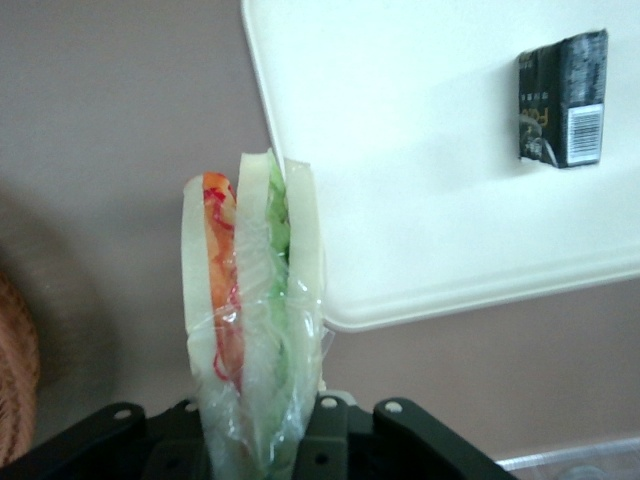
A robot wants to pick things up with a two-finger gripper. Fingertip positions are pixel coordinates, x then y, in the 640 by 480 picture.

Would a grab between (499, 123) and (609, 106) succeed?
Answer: Yes

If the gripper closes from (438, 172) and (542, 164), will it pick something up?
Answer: No

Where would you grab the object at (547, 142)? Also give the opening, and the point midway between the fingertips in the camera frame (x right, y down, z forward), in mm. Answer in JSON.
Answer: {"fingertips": [[498, 115], [608, 100]], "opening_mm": 69, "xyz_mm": [147, -87, 246]}

